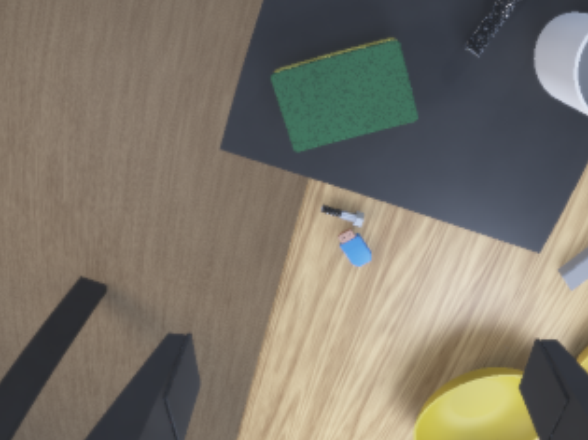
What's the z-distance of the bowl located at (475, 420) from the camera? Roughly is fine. 21 inches.
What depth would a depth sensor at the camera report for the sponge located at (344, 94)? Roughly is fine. 14 inches.
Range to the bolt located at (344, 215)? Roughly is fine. 16 inches.
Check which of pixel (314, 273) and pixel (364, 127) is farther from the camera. Pixel (314, 273).
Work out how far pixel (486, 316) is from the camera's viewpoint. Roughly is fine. 18 inches.
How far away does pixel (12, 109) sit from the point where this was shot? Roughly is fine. 55 inches.
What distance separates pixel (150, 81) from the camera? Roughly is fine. 52 inches.
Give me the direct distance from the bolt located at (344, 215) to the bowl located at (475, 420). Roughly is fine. 13 inches.
